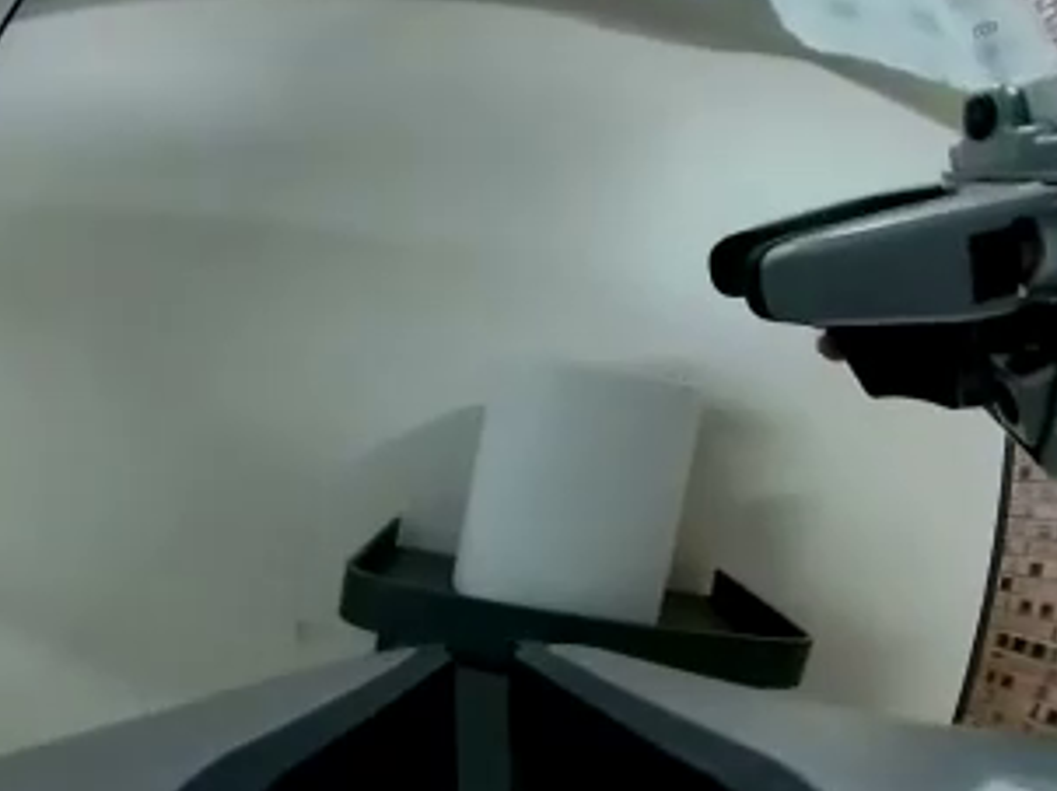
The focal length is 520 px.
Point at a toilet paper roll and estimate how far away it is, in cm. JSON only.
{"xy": [582, 449], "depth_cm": 18.8}
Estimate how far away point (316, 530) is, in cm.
27.3
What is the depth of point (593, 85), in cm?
30.5
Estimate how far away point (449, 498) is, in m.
0.274
